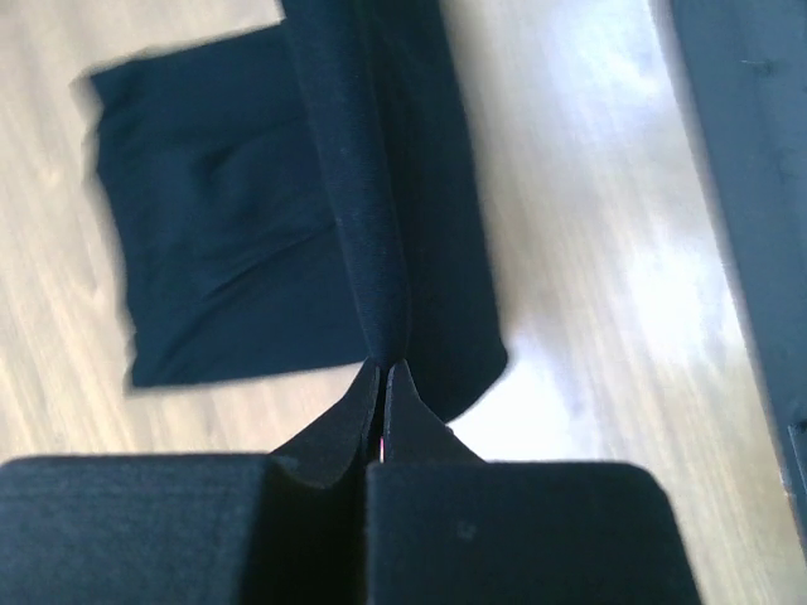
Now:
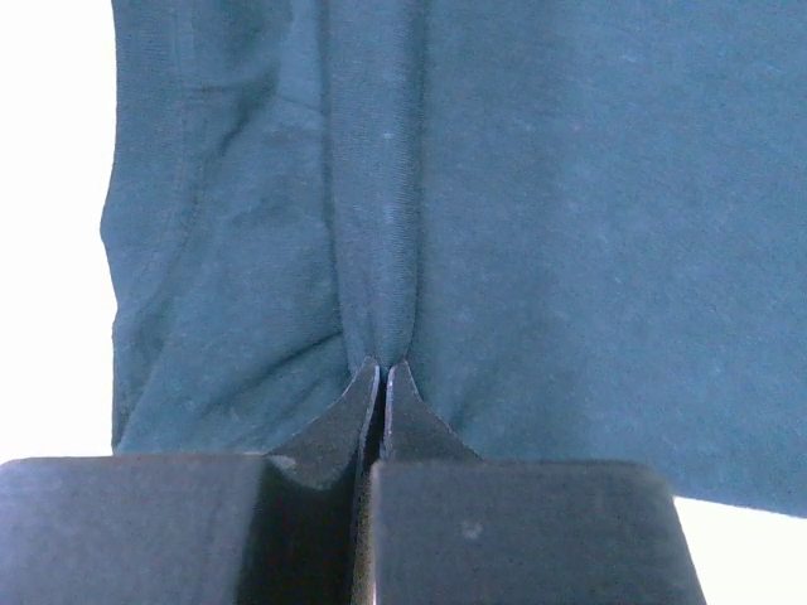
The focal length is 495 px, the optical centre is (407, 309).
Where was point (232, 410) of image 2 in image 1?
[233, 371]
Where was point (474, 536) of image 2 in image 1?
on the gripper
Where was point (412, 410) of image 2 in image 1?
on the gripper
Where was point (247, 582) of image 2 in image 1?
on the gripper
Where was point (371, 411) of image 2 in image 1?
on the gripper
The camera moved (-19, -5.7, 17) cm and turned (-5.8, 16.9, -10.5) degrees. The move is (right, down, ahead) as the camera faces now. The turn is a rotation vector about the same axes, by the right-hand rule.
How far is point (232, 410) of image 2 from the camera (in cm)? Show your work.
Match in image 1: (233, 371)
Lens distortion: small
Without the rotation = (233, 371) rotated by (5.8, -16.9, 10.5) degrees = (40, 274)
Parallax in x = 40 - 232 = -192 px
Pixels from centre = 40 - 407 = -367 px
Depth = (focal length · move right - pixels from centre · move ahead) / parallax = (495 · (-19) - (-367) · 17) / (-192) = (-9405 - (-6239)) / (-192) = -3166 / (-192) = 16.5 cm
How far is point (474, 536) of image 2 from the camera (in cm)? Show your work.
Match in image 1: it moves with the camera, so can't triangulate
Estimated depth ≈ 3.1 cm
